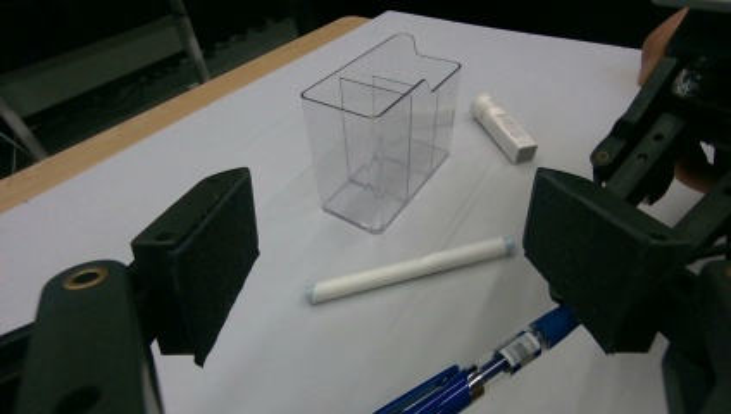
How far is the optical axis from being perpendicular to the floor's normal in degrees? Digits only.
44
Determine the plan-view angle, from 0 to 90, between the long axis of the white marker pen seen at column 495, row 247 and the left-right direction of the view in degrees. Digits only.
14
